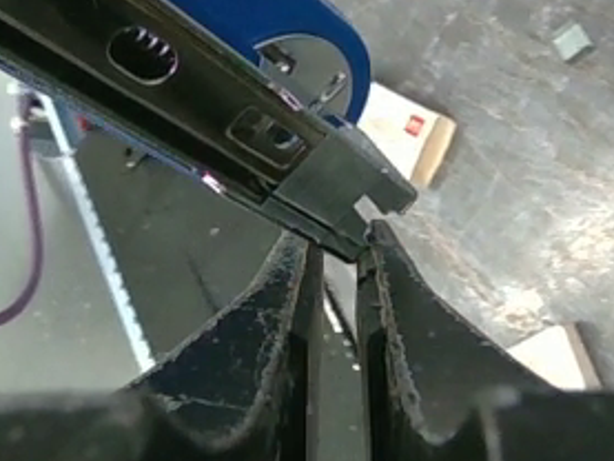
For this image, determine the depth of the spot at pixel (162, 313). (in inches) 18.4
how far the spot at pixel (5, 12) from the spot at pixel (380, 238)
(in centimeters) 6.3
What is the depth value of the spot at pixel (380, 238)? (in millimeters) 133
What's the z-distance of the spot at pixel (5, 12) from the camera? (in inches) 3.9
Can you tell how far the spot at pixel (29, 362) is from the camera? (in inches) 21.8
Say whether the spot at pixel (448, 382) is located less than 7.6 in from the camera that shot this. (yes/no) yes
